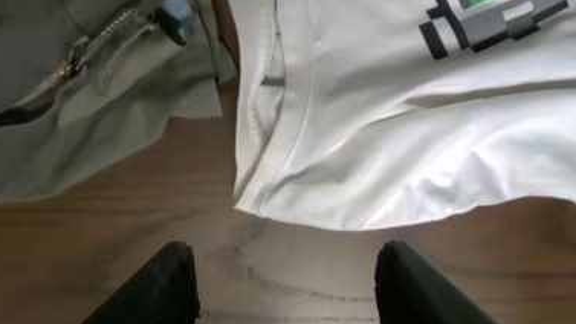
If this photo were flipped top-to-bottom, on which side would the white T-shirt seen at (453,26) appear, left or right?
right

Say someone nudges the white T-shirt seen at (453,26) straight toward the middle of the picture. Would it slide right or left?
left

